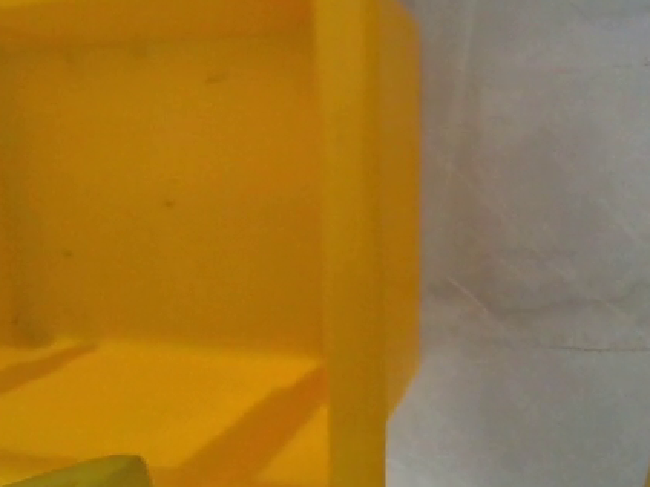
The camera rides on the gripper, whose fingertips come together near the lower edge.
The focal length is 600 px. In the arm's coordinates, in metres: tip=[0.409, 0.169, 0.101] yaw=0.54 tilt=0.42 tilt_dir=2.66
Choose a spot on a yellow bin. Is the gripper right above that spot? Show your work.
Yellow bin: pixel (160, 80)
Where the gripper would land: (461, 347)
Offset right in the picture ≈ -0.092 m
Offset up in the picture ≈ 0.081 m
Picture right, in the arm's axes = (cos(yaw), sin(yaw)) = (cos(0.54), sin(0.54)) = (0.858, 0.514)
Picture up, in the arm's axes = (-sin(yaw), cos(yaw)) = (-0.514, 0.858)
Move = offset right × picture right + offset up × picture up = -0.092 × (0.858, 0.514) + 0.081 × (-0.514, 0.858) = (-0.121, 0.022) m
Goal = tip + move = (0.409, 0.169) + (-0.121, 0.022) = (0.288, 0.191) m
Distance to move = √((-0.121)² + 0.022²) = 0.123 m
Lined up (within 0.02 m)? 0.123 ≥ 0.02, so no
